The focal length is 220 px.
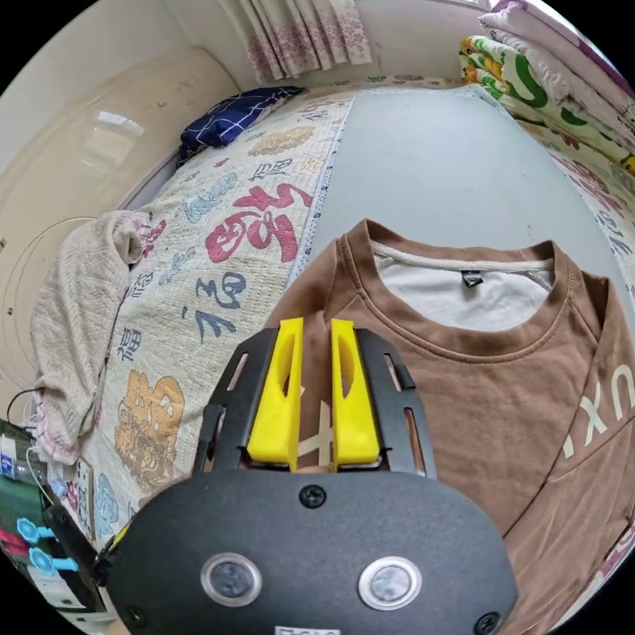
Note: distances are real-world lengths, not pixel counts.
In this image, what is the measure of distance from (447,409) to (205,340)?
31.9 centimetres

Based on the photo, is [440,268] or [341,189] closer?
[440,268]

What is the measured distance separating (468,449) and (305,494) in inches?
6.84

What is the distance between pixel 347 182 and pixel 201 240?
0.300m

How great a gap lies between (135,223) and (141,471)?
628 millimetres

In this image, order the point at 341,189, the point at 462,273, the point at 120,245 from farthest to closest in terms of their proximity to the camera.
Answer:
the point at 120,245, the point at 341,189, the point at 462,273

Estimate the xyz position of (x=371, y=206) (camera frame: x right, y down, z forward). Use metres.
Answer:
(0.078, -0.159, 0.293)

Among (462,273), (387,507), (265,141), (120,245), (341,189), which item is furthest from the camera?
(265,141)

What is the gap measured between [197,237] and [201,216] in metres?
0.072

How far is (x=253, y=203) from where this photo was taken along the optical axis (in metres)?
0.400

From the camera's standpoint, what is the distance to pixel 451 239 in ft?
0.766

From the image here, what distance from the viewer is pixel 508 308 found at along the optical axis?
0.177 metres

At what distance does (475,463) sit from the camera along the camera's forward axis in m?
0.132

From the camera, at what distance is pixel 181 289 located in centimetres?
35.4

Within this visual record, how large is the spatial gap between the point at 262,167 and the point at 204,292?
358 mm

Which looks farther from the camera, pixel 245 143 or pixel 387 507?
pixel 245 143

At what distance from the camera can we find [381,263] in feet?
0.775

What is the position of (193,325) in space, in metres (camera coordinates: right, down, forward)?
(-0.200, 0.011, 0.323)

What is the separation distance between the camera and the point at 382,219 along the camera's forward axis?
27.6 centimetres

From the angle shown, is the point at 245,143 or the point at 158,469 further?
the point at 245,143

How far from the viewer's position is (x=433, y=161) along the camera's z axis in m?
0.311

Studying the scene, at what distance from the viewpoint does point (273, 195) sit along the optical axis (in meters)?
0.393

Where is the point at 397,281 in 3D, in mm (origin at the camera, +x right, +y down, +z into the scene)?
(85, -38, 224)
